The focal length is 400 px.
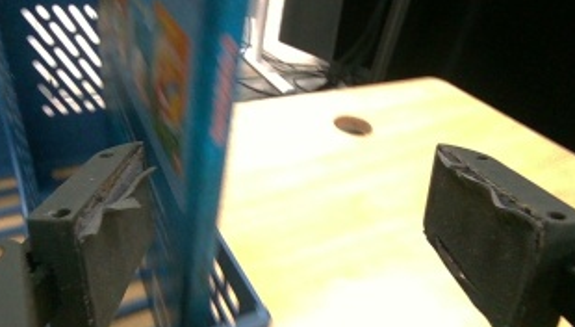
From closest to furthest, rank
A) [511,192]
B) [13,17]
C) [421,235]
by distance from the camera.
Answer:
[511,192] < [13,17] < [421,235]

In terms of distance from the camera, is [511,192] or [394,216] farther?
[394,216]

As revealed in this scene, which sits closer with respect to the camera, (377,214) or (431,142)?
(377,214)

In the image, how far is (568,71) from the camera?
111.6cm

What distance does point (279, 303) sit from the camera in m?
0.28

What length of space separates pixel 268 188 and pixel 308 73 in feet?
6.07

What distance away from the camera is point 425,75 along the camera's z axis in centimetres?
164.6

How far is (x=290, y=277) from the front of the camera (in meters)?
0.30

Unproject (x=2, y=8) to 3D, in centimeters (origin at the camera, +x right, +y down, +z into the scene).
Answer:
(-19.6, -10.7, 26.7)

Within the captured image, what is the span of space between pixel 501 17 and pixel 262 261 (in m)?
1.34

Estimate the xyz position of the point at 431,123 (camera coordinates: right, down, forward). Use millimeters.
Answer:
(188, -52, 544)

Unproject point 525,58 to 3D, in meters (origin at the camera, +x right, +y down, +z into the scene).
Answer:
(0.713, -0.314, 1.256)

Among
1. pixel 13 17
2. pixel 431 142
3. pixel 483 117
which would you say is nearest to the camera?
pixel 13 17

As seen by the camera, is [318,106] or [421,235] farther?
[318,106]

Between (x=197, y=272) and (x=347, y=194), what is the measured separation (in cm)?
25.8

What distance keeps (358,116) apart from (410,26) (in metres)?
1.17

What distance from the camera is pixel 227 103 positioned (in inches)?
4.43

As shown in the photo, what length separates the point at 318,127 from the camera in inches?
19.21

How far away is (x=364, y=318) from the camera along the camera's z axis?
28.0cm

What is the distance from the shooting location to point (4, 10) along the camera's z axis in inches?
10.55

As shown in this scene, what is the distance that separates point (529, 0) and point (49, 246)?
1.46 m

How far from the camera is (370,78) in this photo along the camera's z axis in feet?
5.69

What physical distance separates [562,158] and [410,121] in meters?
0.19
